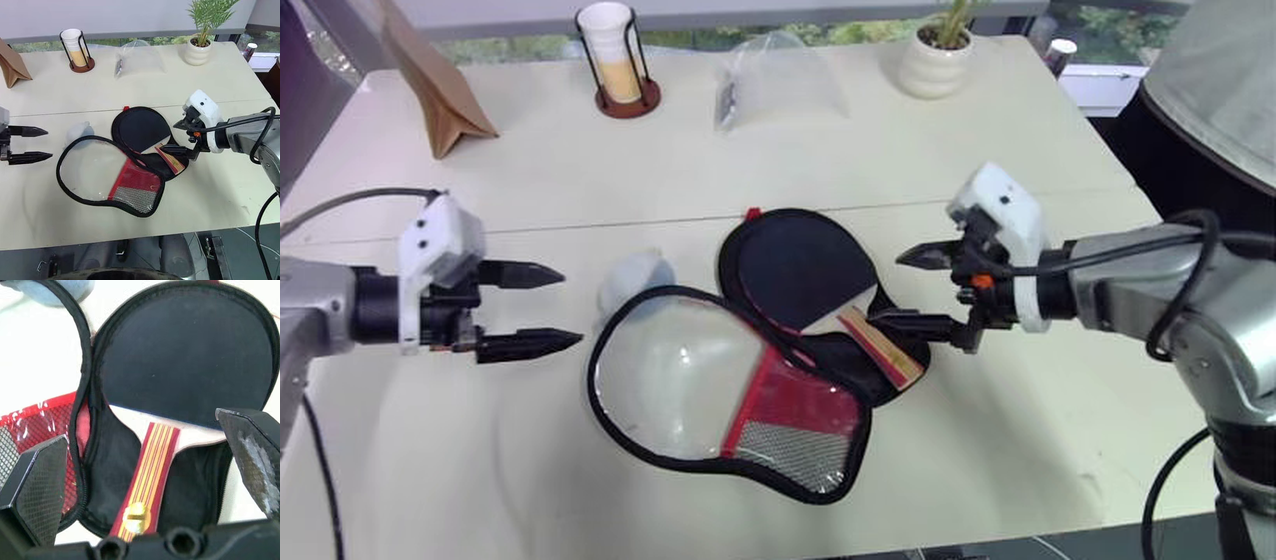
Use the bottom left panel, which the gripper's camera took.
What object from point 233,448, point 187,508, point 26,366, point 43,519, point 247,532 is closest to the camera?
point 247,532

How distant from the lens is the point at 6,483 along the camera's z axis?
0.209ft

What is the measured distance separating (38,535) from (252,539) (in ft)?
0.186

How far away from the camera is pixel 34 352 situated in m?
0.238

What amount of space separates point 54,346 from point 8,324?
69mm

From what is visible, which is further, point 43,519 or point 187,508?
point 187,508

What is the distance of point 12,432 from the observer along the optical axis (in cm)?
20.5

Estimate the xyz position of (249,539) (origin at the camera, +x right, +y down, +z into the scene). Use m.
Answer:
(0.020, 0.022, 0.044)

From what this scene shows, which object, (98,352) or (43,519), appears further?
(98,352)

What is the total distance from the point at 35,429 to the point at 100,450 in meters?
0.066

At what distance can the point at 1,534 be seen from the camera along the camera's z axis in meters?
0.056

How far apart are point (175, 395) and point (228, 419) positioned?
0.105 meters

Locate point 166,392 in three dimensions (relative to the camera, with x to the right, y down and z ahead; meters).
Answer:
(0.022, -0.023, 0.202)

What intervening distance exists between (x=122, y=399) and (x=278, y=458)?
0.495ft

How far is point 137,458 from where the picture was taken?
0.608ft

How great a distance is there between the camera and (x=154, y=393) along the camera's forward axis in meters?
0.203

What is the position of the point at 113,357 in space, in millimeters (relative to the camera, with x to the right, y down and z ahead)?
(-26, -60, 220)

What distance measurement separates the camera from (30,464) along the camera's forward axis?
0.069 meters

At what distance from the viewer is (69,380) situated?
22.3 centimetres

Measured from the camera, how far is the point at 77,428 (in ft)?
0.664

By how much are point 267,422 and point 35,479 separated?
0.076 m

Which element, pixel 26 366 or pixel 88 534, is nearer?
pixel 88 534

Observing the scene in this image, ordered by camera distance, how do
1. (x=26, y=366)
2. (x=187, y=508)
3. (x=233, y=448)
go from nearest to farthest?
(x=233, y=448), (x=187, y=508), (x=26, y=366)
